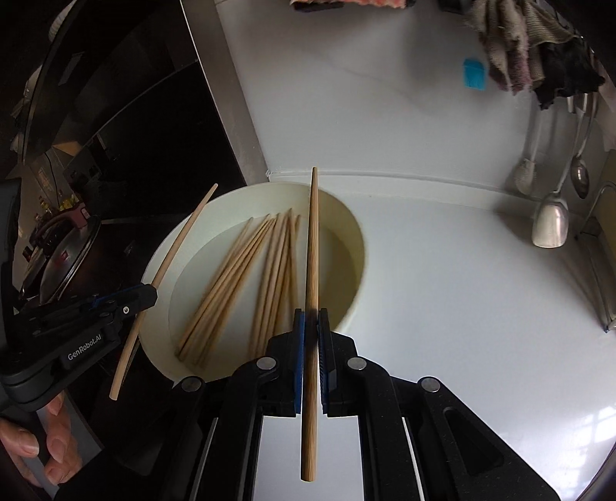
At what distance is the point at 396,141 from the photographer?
0.319 meters

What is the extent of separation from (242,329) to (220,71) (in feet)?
1.177

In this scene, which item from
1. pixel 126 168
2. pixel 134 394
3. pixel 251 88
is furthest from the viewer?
pixel 126 168

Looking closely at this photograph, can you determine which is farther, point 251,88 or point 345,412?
point 251,88

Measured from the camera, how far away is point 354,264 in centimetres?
28.0

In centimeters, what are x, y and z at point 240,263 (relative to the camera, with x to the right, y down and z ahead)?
(-9.3, 0.2, 31.1)

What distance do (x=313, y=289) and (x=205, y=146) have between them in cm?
31.8

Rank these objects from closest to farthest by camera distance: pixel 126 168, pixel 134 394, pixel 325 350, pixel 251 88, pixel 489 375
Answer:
pixel 325 350 → pixel 489 375 → pixel 134 394 → pixel 251 88 → pixel 126 168

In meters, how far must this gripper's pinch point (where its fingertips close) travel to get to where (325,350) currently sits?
0.041

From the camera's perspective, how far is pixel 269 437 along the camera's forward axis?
0.193 meters

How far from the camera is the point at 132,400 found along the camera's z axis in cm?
22.8

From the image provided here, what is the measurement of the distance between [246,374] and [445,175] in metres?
0.403

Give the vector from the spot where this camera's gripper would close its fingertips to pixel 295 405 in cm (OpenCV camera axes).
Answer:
(-0.6, 1.0, -6.2)

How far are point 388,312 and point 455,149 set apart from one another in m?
0.274

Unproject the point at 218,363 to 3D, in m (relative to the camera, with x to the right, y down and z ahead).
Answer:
(-0.099, 0.110, 0.228)

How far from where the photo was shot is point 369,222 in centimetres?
35.6

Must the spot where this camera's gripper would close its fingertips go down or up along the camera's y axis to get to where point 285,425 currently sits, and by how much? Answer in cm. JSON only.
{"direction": "down", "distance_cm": 13.0}

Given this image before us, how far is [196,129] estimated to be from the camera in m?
0.293

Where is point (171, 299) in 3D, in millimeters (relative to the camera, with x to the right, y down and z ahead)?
(-200, 54, 299)

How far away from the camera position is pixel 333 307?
0.251m

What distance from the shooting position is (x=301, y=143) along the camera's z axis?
0.369 meters

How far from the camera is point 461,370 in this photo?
197 mm

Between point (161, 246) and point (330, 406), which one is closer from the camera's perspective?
point (330, 406)

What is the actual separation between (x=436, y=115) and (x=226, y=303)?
1.281 feet

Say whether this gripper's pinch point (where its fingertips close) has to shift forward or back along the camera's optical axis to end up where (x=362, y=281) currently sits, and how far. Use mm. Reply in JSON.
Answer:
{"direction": "forward", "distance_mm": 69}

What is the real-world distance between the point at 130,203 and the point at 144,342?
0.511m

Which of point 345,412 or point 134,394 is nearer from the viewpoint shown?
point 345,412
